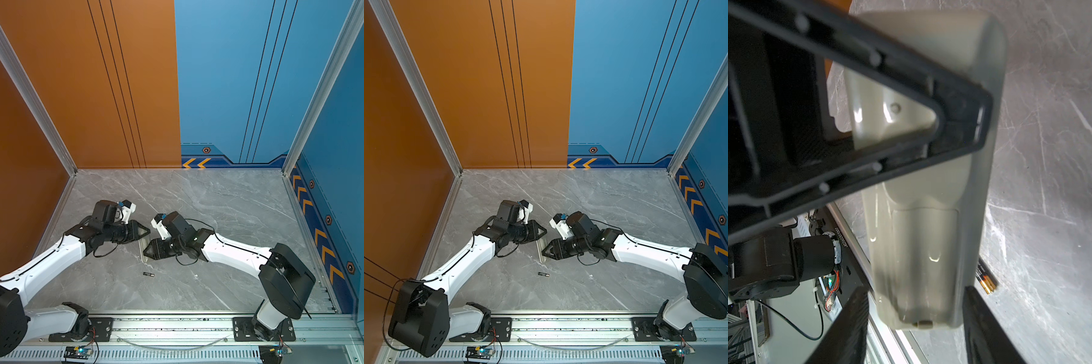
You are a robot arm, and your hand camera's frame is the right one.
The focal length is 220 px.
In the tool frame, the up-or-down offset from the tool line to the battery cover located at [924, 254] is 0.9 inches up.
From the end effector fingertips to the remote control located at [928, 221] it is 1.5 inches.
